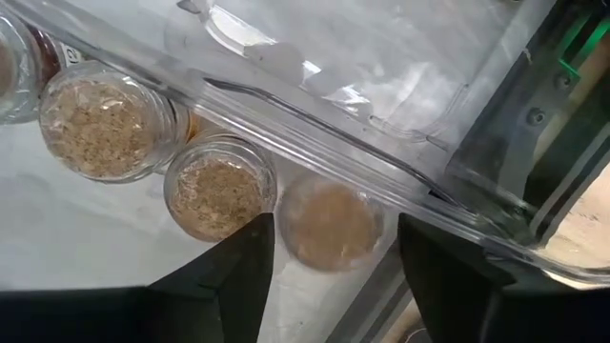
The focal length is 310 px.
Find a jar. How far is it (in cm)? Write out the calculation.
Pixel: (115, 128)
Opposite edges: (82, 174), (134, 81)
Span in pixels = √((134 − 82)² + (174 − 81)²) = 107 px
Physical span ≈ 3.3 cm
Depth = focal length × physical span ÷ span in pixels = 310 × 3.3 ÷ 107 = 9.6 cm
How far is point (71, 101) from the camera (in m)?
0.088
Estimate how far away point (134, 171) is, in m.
0.098
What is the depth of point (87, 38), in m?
0.139
